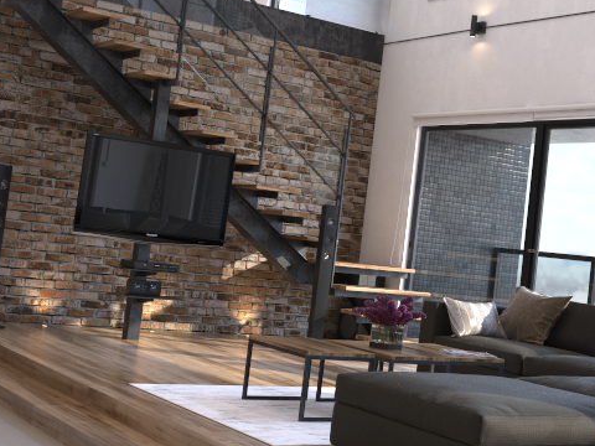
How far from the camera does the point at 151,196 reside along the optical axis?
27.6ft

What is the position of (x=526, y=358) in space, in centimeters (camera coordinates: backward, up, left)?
(-667, -83, -140)

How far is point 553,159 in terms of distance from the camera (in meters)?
8.49

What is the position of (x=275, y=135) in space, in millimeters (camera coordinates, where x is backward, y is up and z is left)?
(-8900, 706, 171)

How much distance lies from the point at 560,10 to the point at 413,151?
2.09 m

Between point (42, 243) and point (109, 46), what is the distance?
1.69m

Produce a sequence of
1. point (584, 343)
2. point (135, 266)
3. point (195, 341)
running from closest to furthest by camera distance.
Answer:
point (584, 343)
point (135, 266)
point (195, 341)

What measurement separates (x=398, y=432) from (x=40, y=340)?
4161 mm

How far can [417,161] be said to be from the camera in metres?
9.96

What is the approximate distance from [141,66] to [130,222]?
164 cm

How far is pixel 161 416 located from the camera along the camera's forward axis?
5324 millimetres

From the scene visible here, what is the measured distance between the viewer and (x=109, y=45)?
27.6 feet

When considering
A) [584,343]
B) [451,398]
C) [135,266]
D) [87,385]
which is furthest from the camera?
[135,266]

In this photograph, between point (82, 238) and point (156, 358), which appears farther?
point (82, 238)

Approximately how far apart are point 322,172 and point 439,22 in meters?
1.88

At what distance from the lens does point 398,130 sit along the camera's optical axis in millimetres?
10193

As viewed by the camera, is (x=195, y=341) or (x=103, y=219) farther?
(x=195, y=341)

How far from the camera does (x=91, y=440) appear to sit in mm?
5185

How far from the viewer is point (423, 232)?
9818mm

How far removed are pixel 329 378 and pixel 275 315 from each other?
2.72 metres

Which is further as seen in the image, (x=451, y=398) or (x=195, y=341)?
(x=195, y=341)

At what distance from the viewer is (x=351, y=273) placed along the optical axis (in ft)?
31.2

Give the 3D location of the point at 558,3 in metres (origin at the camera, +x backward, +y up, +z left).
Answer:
(-8.49, 1.74, -2.06)
